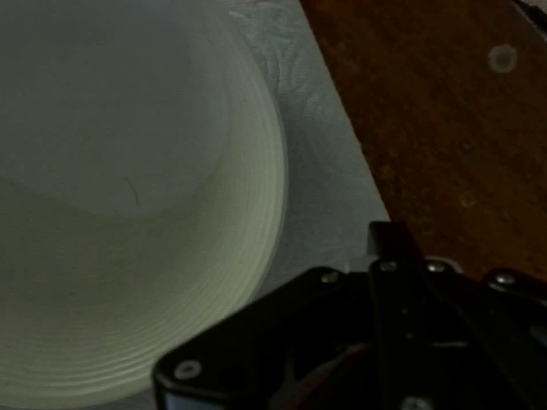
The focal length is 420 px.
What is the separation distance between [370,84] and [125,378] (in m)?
0.176

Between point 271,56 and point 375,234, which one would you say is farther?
point 271,56

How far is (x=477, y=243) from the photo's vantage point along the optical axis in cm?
21.7

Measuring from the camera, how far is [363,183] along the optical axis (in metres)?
0.217

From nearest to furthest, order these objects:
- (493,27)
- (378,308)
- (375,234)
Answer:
(378,308) → (375,234) → (493,27)

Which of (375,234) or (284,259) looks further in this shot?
(284,259)

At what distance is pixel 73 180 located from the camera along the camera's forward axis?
0.722 feet

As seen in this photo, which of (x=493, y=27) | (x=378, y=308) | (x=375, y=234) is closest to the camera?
(x=378, y=308)

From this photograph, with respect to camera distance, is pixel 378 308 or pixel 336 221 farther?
pixel 336 221

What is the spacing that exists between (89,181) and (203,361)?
15.8 cm

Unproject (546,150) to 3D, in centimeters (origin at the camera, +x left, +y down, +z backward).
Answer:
(-14.5, -2.9, -21.1)

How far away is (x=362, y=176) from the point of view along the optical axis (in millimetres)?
217

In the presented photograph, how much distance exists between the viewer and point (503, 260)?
0.218 meters

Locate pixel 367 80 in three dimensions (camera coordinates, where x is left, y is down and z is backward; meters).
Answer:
(-0.049, -0.064, -0.213)

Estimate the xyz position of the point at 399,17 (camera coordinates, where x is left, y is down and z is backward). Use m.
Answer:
(-0.064, -0.096, -0.209)

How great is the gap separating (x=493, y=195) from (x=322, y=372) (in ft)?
0.503

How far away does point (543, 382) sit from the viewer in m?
0.070

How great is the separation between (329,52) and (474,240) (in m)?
0.126

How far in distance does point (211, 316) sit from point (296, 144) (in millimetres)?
96

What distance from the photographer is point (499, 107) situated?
0.210 m

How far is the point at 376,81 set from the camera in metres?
0.213

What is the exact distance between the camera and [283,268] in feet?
0.733

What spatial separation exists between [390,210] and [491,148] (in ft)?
0.206
